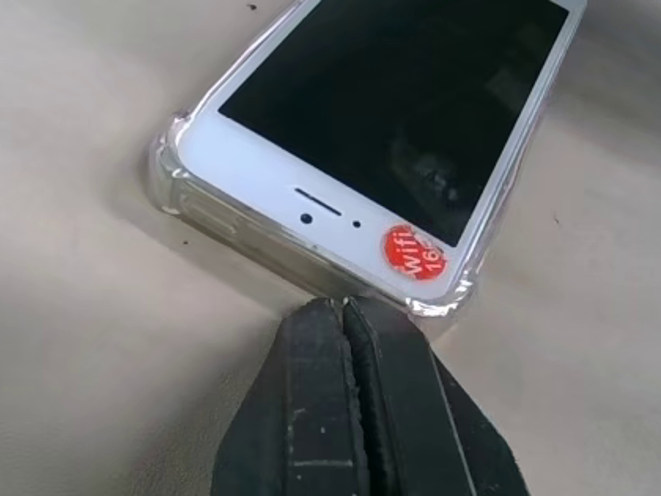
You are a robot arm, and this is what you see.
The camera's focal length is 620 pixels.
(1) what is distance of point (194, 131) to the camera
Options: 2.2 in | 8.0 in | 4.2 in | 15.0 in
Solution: 4.2 in
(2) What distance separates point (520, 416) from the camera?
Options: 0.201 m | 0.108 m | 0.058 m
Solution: 0.108 m
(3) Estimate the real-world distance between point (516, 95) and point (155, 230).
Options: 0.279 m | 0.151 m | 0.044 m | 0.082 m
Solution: 0.082 m
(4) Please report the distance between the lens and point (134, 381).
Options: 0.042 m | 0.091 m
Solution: 0.091 m
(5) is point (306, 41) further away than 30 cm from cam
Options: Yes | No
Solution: No
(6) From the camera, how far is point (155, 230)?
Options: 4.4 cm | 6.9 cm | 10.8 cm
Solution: 10.8 cm
